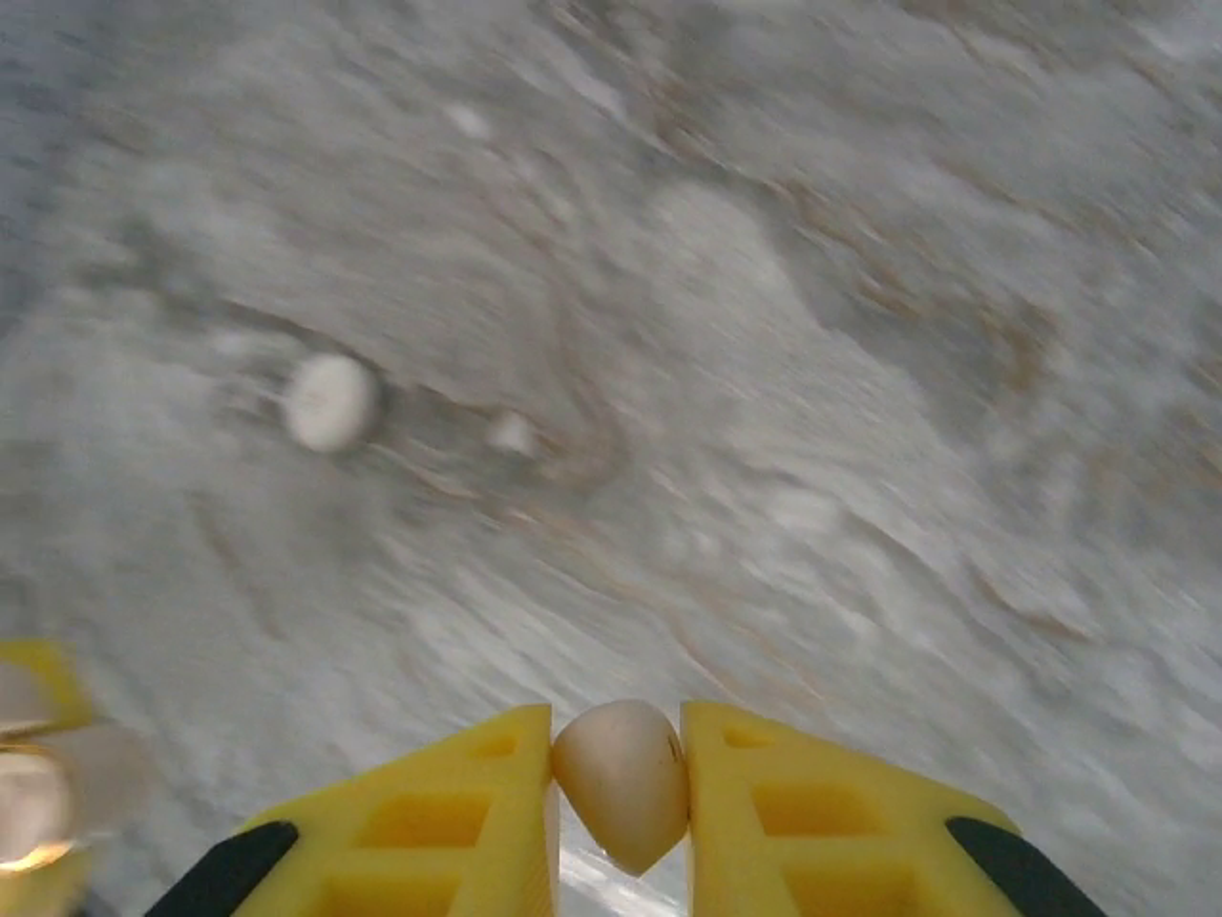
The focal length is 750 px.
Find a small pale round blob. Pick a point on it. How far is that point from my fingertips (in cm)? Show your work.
Where the fingertips would meet: pixel (621, 741), depth ≈ 9.3 cm
Small pale round blob: pixel (329, 402), depth ≈ 36.3 cm
Ahead = object depth − fingertip depth = 36.3 − 9.3 = 27.0 cm
Right of the fingertips ≈ -14.0 cm
Down from the fingertips ≈ -6.3 cm
Total distance = √(ahead² + right² + down²) = √(27.0² + (-14.0)² + (-6.3)²) = 31.1 cm
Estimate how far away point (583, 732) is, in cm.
8.8
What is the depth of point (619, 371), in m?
0.31
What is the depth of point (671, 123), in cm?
32.6
